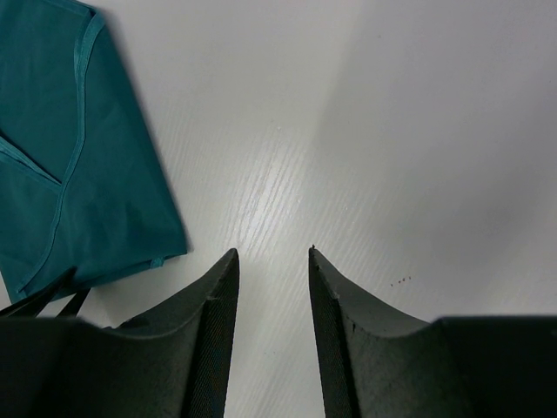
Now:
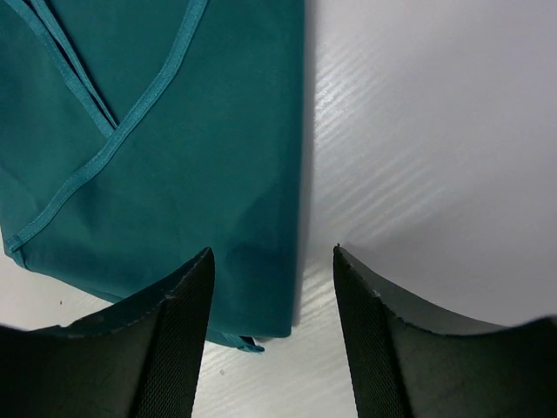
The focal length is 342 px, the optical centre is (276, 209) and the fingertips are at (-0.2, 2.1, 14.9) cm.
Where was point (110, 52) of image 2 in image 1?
[42, 145]
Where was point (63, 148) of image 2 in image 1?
[36, 215]
